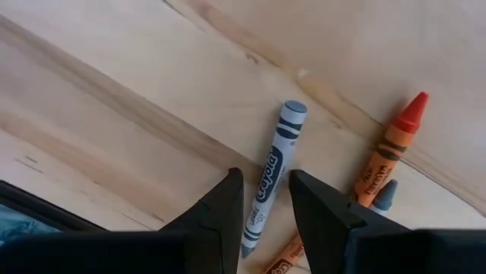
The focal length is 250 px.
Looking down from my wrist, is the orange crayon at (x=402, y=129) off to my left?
Nope
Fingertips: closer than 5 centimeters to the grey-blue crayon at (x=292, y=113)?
Yep
